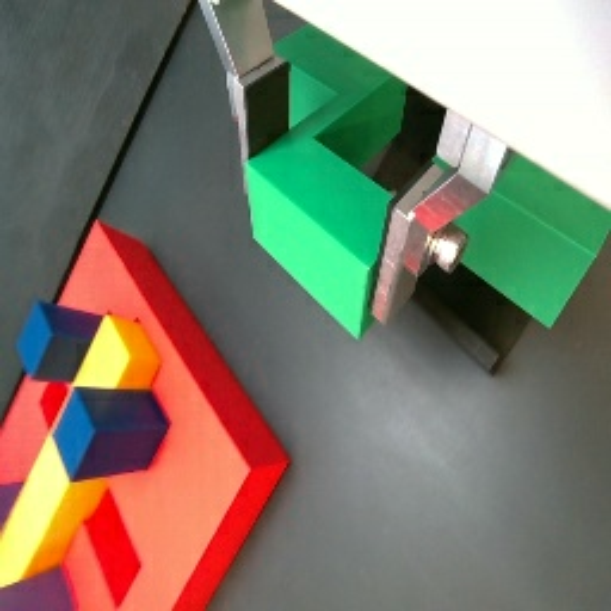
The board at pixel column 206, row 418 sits 24.5 cm from the camera.
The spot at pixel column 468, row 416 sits 22.2 cm from the camera.
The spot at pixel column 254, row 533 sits 27.8 cm from the camera.
